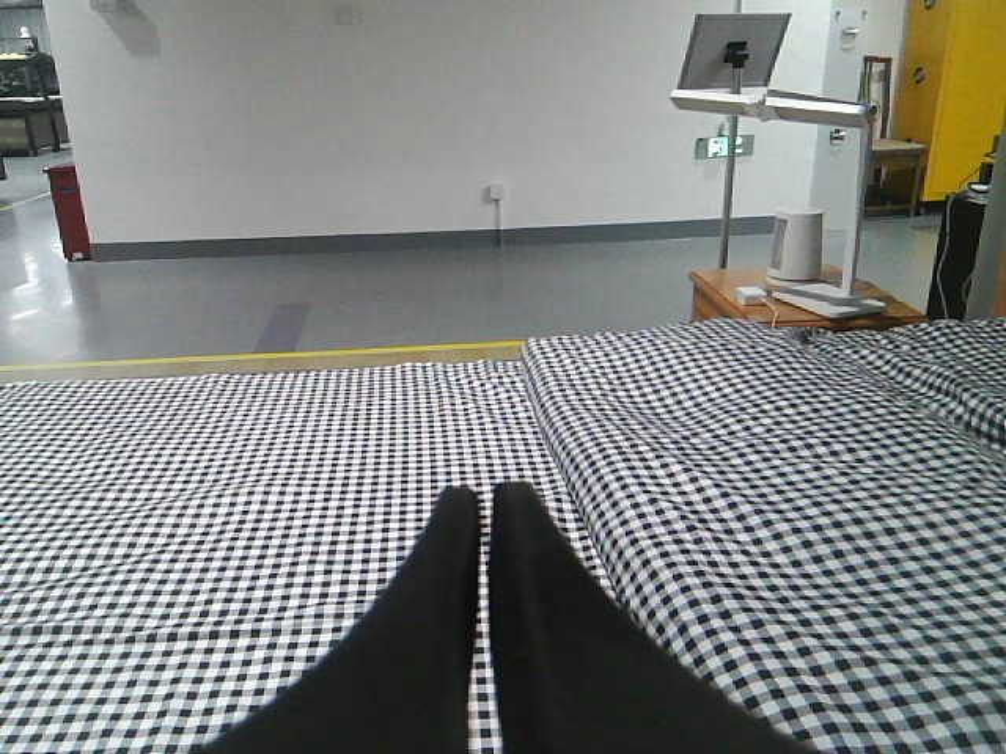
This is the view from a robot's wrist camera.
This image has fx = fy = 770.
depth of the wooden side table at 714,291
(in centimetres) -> Roughly 193.8 cm.
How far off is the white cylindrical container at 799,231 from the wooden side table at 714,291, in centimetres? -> It comes to 24.3 cm.
